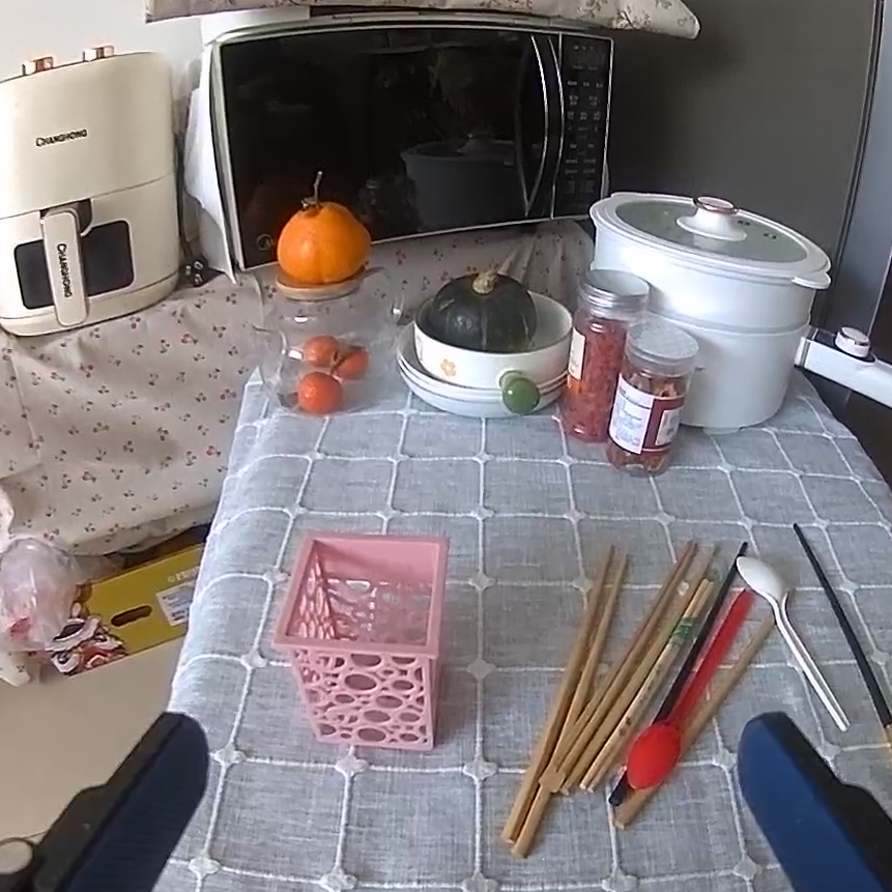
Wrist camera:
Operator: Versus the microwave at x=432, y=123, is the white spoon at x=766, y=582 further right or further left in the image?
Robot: right
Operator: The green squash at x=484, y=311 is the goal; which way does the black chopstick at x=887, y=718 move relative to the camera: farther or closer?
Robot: farther
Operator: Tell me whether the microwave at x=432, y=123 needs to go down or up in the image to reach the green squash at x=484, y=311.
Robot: down
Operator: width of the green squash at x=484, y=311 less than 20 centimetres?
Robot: yes
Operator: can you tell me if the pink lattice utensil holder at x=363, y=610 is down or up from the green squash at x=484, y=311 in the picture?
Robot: down
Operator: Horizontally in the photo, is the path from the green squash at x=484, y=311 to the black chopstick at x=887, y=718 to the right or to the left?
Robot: right
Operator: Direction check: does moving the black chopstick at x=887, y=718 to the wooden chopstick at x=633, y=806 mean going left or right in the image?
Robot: left
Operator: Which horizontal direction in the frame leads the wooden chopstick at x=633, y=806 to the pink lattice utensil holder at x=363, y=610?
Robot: left
